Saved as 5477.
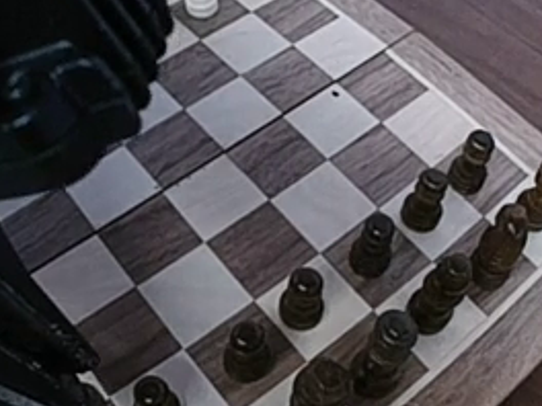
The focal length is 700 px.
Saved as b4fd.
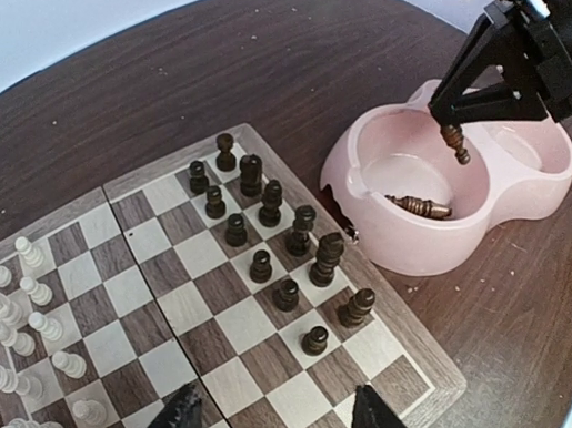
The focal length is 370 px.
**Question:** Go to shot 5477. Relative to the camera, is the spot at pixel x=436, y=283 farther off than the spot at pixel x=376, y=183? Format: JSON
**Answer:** {"answer": false}

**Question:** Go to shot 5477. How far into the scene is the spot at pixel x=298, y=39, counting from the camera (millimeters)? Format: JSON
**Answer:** {"answer_mm": 317}

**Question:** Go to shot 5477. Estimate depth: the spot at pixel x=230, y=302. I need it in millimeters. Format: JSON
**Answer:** {"answer_mm": 247}

